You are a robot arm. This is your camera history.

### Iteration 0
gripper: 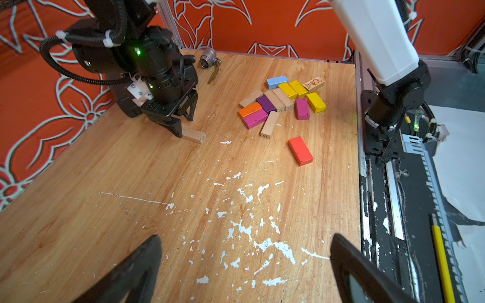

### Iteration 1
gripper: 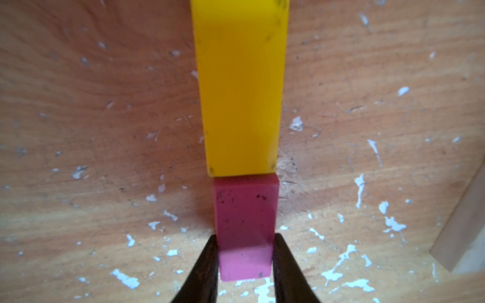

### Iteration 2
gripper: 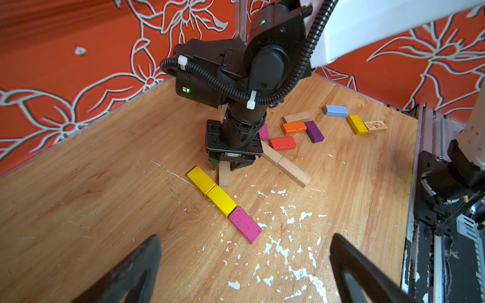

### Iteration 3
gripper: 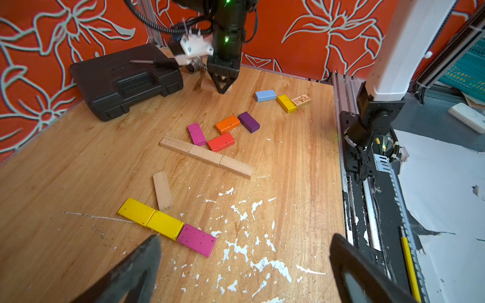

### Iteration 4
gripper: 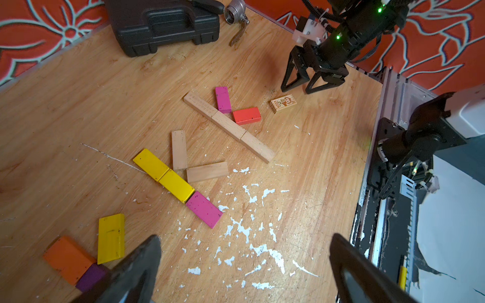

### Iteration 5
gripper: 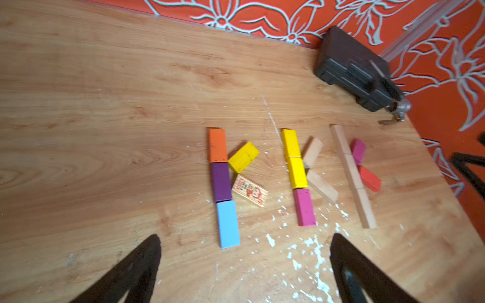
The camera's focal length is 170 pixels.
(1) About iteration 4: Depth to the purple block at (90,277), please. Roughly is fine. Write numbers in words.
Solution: twenty-four centimetres
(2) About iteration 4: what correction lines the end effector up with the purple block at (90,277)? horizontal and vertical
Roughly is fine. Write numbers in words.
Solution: left: twenty-two centimetres, then down: seventeen centimetres
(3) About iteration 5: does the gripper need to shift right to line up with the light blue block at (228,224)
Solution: no
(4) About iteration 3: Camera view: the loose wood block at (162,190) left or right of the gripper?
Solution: left
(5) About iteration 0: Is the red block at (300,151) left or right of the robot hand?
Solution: right
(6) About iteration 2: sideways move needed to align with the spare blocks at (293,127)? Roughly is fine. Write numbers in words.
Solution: right: thirteen centimetres
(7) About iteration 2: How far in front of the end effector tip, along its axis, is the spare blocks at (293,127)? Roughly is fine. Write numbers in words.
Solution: thirty-six centimetres
